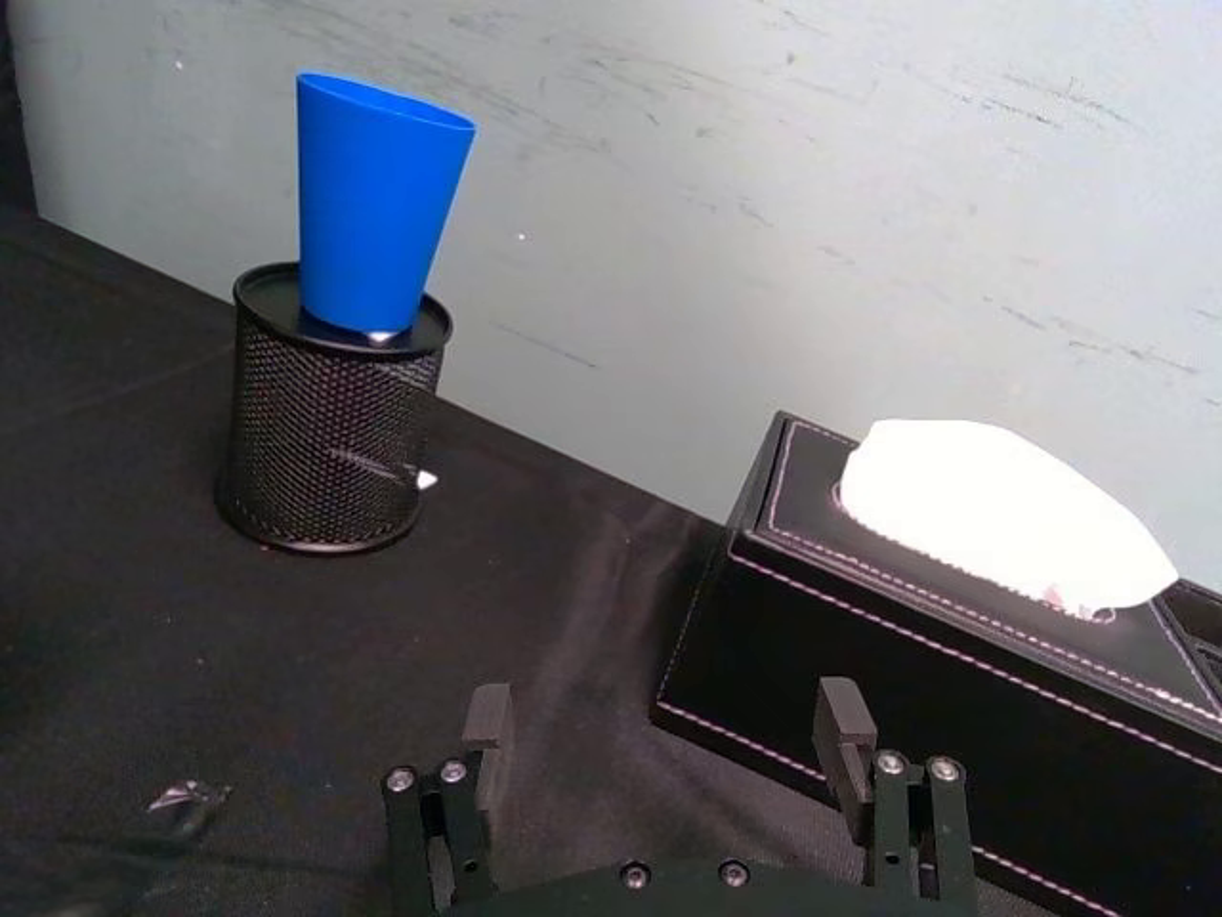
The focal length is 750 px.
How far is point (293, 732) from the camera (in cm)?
24.0
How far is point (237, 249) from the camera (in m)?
0.815
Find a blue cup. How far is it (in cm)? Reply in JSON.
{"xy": [379, 153], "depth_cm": 24.9}
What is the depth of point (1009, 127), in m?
0.532
